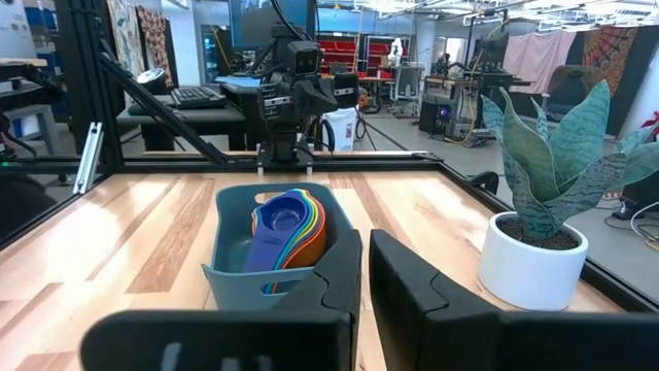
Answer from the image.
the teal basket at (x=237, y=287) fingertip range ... 17.7 centimeters.
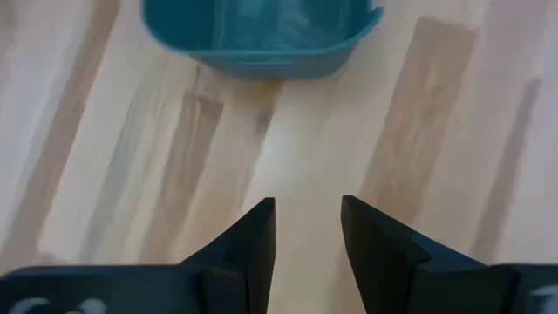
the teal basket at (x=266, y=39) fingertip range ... 17.5 centimeters.
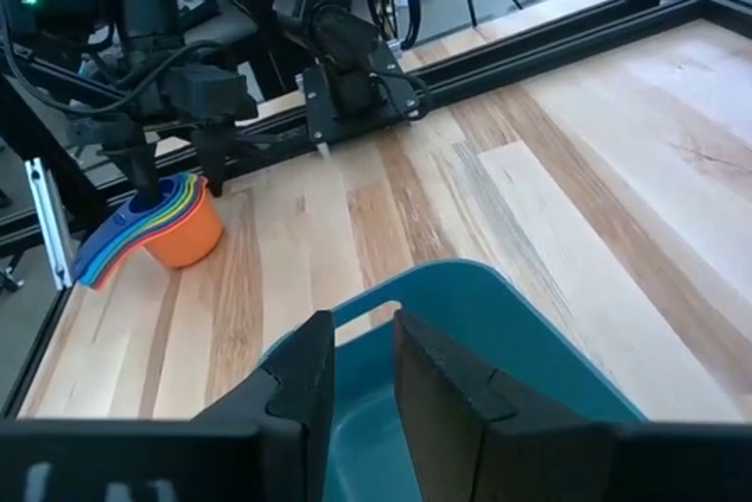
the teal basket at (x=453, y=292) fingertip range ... 16.3 centimeters.
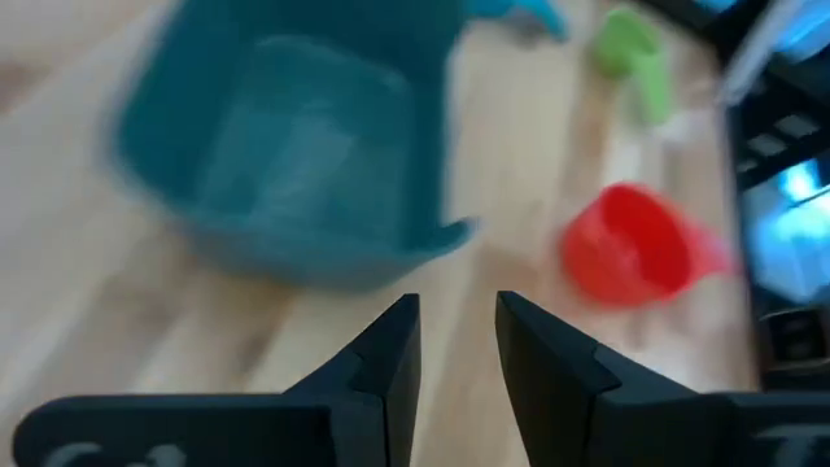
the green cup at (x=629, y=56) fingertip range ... 43.7 centimeters.
